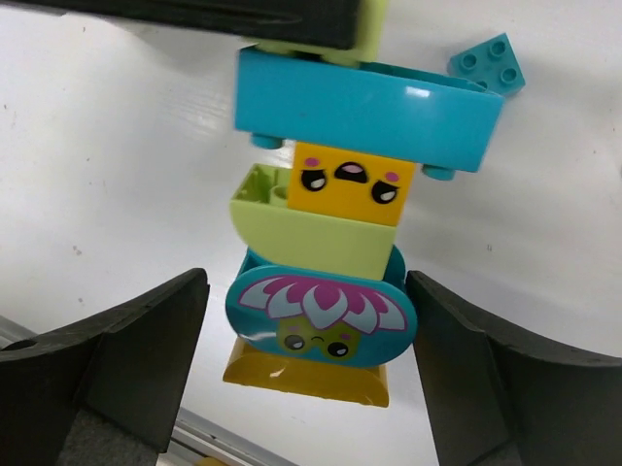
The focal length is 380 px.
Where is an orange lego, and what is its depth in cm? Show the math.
Pixel: (342, 183)
Edges: (291, 174), (406, 195)
Size in the image = sqrt((406 - 291)^2 + (195 - 174)^2) = 117 px
Real size: about 2.8 cm
Distance = focal length * real size / size in the image = 380 * 2.8 / 117 = 9.1 cm
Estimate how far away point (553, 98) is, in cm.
22.1
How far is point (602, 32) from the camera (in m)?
0.214
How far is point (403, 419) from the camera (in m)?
0.255
